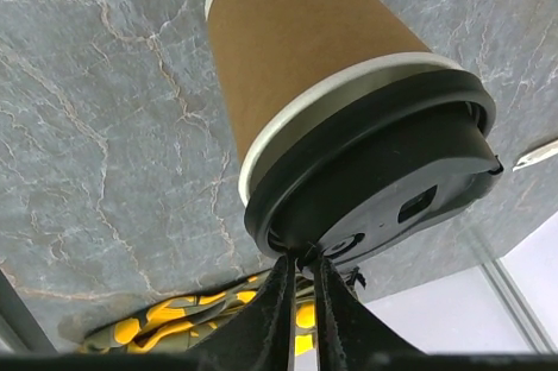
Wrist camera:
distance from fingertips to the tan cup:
6.8 cm
